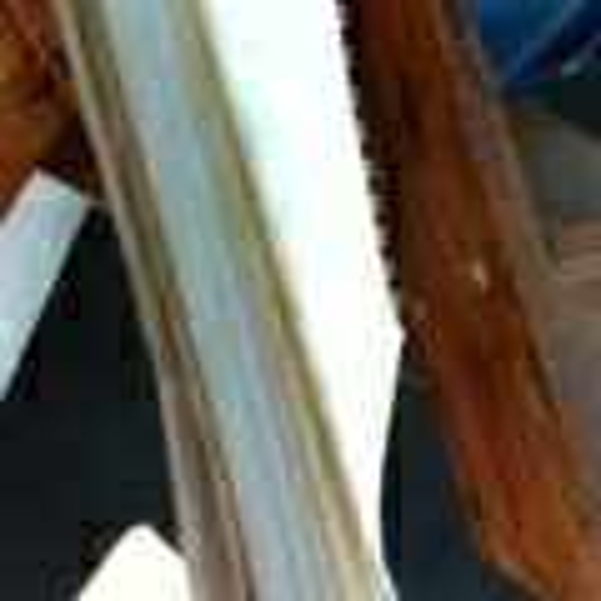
1. Seen from the camera, which is farther off, the spot at pixel 378,57 or the spot at pixel 438,523?
1: the spot at pixel 438,523
2: the spot at pixel 378,57
1: the spot at pixel 438,523
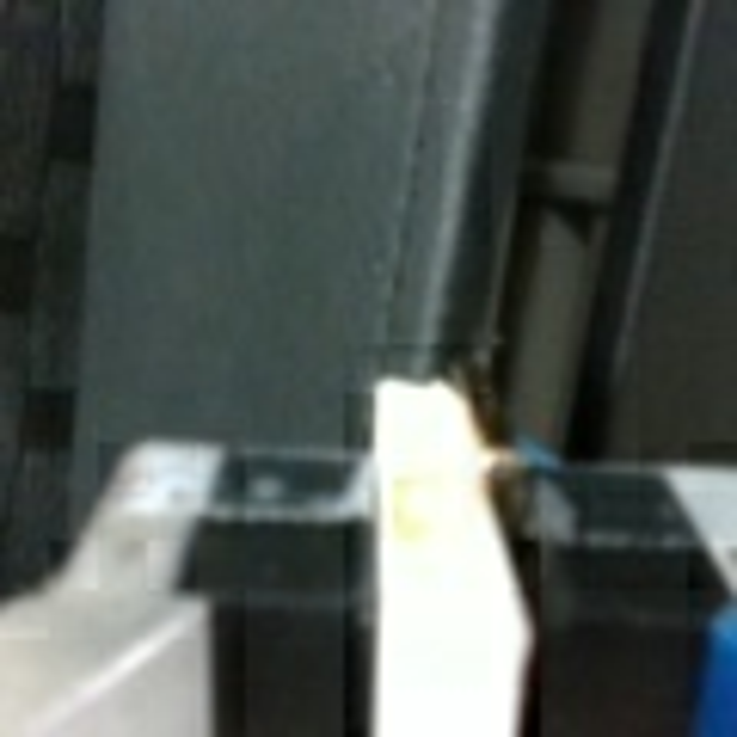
2. Seen from the camera, which is farther off, the spot at pixel 15,285 or the spot at pixel 162,261?
1: the spot at pixel 15,285
2: the spot at pixel 162,261
1: the spot at pixel 15,285
